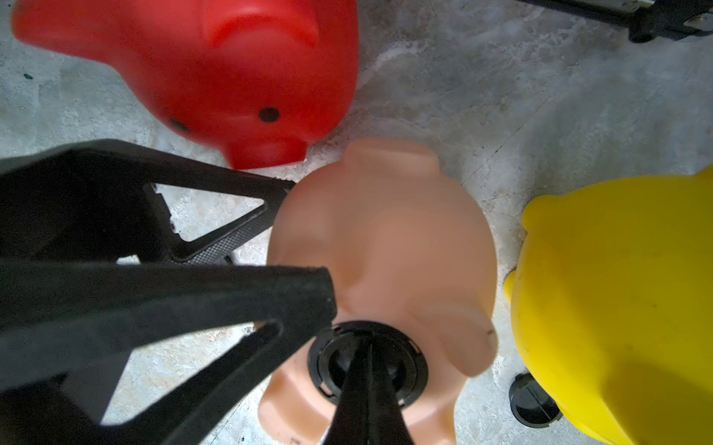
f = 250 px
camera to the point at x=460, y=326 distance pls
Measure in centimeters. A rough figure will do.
8
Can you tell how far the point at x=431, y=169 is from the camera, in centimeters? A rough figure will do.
9
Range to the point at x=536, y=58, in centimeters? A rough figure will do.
15
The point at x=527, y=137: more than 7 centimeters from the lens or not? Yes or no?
yes
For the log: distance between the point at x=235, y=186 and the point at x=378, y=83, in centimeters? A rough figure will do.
11
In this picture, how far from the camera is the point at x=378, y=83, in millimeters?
161
